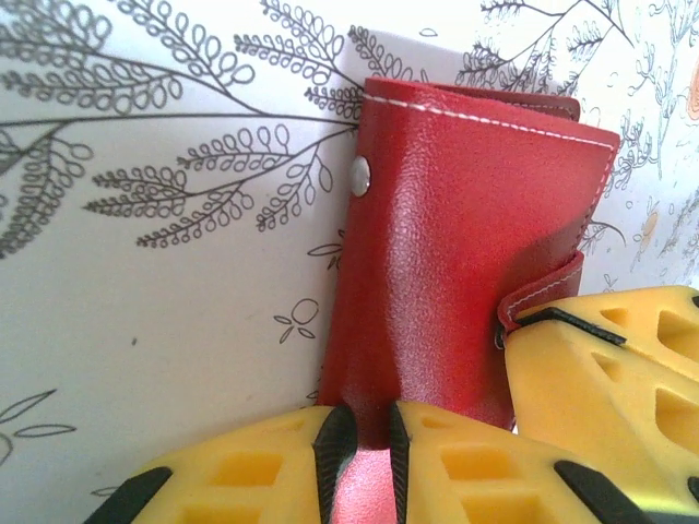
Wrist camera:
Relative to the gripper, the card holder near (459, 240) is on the right.
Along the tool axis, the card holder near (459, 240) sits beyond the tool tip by 0.009 m.
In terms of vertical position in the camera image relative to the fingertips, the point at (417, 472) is further down.
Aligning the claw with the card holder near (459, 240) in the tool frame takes 0.019 m right and 0.039 m up.
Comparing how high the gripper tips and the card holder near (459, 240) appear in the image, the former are lower.
